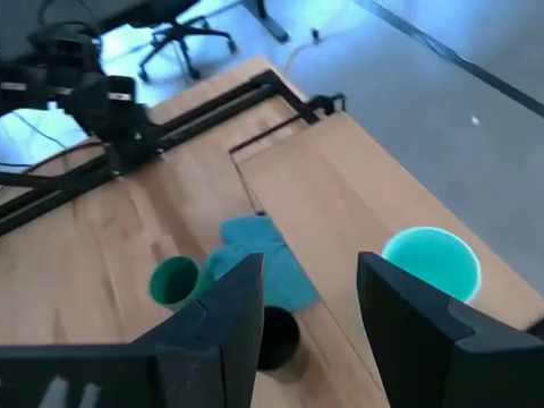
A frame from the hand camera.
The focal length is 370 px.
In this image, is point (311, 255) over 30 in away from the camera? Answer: No.
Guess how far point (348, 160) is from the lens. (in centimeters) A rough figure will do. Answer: Approximately 55 cm.
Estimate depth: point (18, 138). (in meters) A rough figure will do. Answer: Approximately 1.09 m.
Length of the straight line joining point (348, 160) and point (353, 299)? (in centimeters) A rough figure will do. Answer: Approximately 22 cm.
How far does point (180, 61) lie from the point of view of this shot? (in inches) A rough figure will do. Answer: Approximately 104 in.
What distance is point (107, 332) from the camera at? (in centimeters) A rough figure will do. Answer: Approximately 62 cm.
